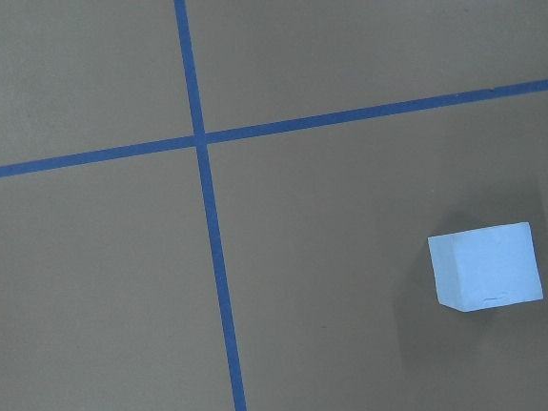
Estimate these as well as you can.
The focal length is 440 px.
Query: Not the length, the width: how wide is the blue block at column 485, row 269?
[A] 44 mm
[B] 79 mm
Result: [B]
